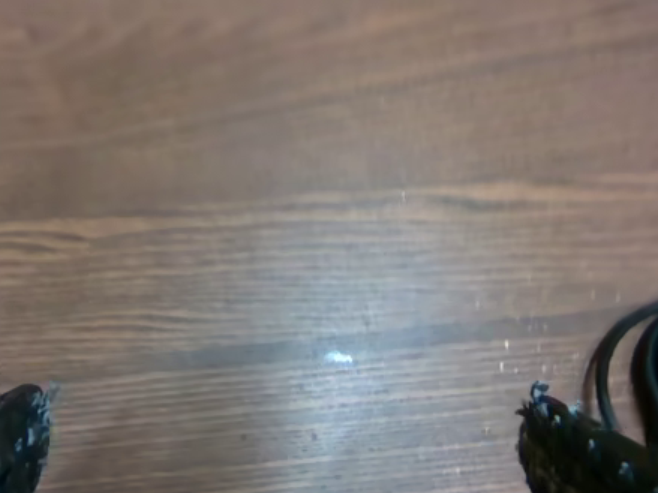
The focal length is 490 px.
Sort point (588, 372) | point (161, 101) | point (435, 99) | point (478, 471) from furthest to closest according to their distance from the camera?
point (435, 99) → point (161, 101) → point (588, 372) → point (478, 471)

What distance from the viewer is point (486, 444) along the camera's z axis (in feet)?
0.722

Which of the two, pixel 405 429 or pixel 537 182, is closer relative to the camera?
pixel 405 429

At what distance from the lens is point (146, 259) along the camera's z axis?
0.752ft

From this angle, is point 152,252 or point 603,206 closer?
point 152,252

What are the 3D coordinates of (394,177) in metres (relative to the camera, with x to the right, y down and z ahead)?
(0.034, -0.036, 0.260)

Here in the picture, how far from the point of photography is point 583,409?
0.230 meters

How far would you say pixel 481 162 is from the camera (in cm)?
27.0

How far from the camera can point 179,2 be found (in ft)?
0.938

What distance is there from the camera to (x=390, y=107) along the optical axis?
276 millimetres

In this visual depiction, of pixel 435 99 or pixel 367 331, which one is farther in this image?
pixel 435 99

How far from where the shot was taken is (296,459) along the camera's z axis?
0.682 ft

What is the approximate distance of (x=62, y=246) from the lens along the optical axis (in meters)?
0.226

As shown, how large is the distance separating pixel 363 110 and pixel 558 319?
147mm

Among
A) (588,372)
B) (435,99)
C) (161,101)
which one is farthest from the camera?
(435,99)

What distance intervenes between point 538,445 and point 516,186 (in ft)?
0.647

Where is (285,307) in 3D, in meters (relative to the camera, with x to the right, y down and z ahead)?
(-0.021, 0.029, 0.229)

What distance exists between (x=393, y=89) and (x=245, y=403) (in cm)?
18.8

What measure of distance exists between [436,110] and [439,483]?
19.1cm

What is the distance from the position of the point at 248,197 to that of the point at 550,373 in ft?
0.550

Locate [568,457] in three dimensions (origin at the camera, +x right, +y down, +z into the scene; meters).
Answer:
(0.039, 0.035, 0.083)

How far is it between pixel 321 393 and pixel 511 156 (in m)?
0.164

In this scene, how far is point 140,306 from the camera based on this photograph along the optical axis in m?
0.221
